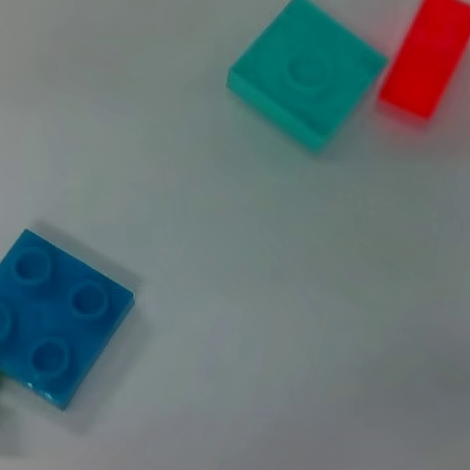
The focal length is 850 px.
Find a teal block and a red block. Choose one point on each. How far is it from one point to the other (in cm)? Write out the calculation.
Teal block: pixel (307, 72), depth: about 22.3 cm
Red block: pixel (434, 52), depth: about 22.3 cm
Gap in the image plane: about 3.3 cm
Depth gap = 22.3 - 22.3 = 0.0 cm
Straight-line distance = sqrt(gap in the image plane^2 + depth gap^2) = sqrt(3.3^2 + 0.0^2) = 3.3 cm
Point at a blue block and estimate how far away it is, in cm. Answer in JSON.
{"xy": [45, 316], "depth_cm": 19.6}
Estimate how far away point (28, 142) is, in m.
0.219
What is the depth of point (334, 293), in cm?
21.6
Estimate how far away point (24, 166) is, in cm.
21.7
